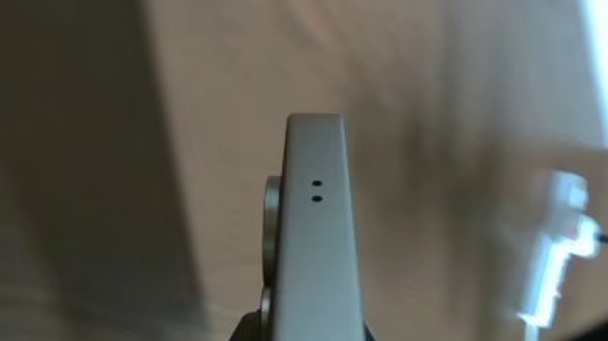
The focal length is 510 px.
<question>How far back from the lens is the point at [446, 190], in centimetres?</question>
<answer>39.5 cm</answer>
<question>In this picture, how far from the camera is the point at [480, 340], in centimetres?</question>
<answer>53.5 cm</answer>
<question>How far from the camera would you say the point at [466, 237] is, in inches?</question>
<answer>17.8 in</answer>
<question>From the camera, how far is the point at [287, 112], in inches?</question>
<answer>9.2 in</answer>
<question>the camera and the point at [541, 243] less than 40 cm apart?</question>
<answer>No</answer>
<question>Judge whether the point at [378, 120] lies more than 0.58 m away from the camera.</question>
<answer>No</answer>
